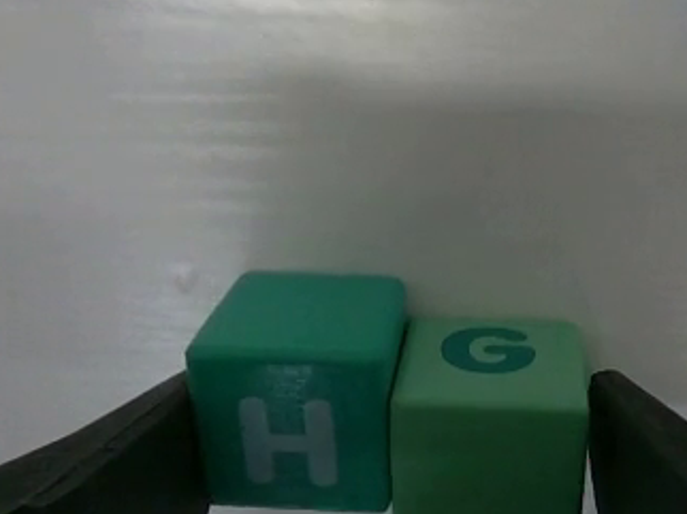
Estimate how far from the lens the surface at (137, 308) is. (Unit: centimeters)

15.9

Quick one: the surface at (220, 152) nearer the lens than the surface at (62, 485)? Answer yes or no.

No.

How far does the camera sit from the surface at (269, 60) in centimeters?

13.8

